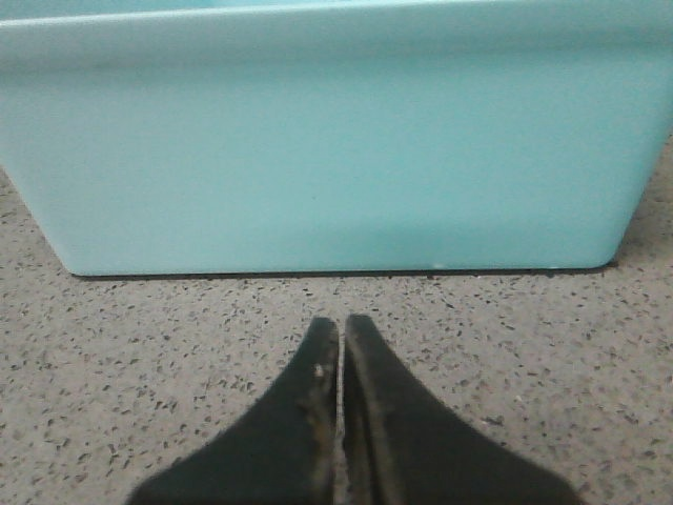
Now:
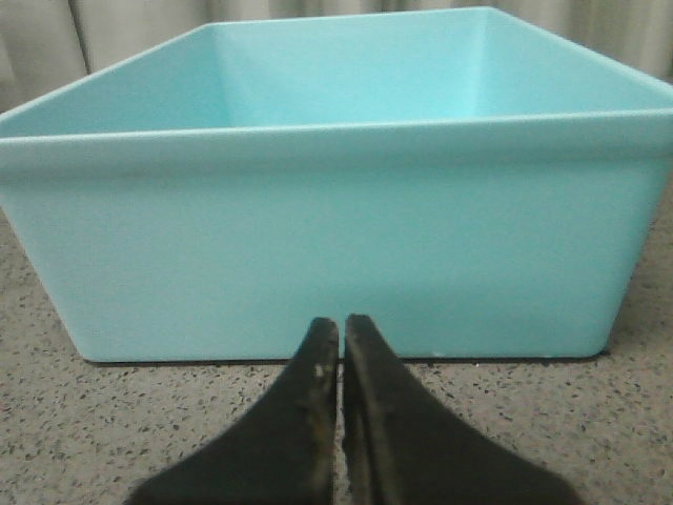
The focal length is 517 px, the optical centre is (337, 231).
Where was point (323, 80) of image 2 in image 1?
out of view
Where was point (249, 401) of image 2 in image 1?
[243, 314]
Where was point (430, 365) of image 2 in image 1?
[430, 277]
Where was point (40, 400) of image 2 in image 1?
[25, 313]
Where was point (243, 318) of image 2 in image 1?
[234, 228]
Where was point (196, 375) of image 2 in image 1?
[187, 288]
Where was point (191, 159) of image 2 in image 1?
[170, 44]
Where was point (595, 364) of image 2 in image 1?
[602, 275]
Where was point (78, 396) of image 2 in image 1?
[65, 309]
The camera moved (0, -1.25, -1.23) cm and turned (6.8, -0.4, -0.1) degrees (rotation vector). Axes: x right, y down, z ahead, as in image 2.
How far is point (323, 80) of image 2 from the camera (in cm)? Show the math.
Match in image 1: out of view, so can't triangulate
Depth by eye ≈ 45.6 cm
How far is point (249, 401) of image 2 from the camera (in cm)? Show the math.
Match in image 1: (243, 314)
Lens distortion: small
Corrected for the turn = (243, 314) rotated by (-6.8, 0.4, 0.1) degrees = (244, 378)
Disparity in y = 378 − 401 = -23 px
Pixels from centre = 378 − 231 = 147 px
Depth = (focal length × move down − pixels from centre × move ahead) / disparity = (517 × (-1.25) − 147 × (-1.23)) / (-23) = (-646.25 − (-180.81)) / (-23) = -465.44 / (-23) = 20.2 cm
